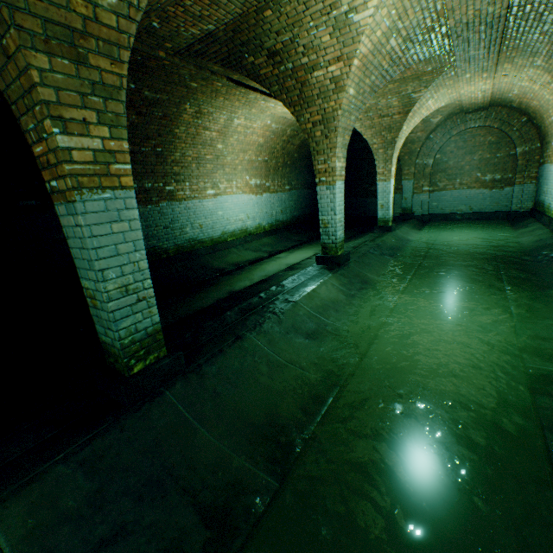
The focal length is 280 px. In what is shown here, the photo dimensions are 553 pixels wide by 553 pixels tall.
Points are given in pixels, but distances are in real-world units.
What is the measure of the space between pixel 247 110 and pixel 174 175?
9.94ft

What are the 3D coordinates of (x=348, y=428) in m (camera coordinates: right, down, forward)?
(0.69, 1.45, 2.64)

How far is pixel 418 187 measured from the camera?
1355 centimetres

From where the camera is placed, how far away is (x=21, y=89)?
1.93 metres

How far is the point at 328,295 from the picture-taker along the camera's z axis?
16.7ft

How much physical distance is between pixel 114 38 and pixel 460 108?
43.8 ft

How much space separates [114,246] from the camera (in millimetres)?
2344

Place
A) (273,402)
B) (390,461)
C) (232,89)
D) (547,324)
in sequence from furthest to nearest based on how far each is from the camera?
(232,89), (547,324), (273,402), (390,461)

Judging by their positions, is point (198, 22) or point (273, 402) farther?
point (198, 22)

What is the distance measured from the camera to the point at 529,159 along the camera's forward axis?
11.1m

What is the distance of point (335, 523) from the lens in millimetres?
1897

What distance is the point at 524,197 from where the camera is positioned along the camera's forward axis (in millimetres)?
11516

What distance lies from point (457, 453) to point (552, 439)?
0.72 meters

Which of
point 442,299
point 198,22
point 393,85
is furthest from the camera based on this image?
point 393,85

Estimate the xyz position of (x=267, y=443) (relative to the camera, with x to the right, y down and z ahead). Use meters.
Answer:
(-0.08, 1.45, 2.39)

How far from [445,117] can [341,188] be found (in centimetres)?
894

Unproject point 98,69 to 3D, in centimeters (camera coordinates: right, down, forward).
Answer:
(-131, -153, 204)

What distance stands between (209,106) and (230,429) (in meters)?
8.00

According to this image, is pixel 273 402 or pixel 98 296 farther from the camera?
pixel 273 402

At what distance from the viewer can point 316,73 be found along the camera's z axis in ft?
16.2

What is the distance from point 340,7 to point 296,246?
8292 mm

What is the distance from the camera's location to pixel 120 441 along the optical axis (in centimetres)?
222

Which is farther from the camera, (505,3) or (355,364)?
(505,3)
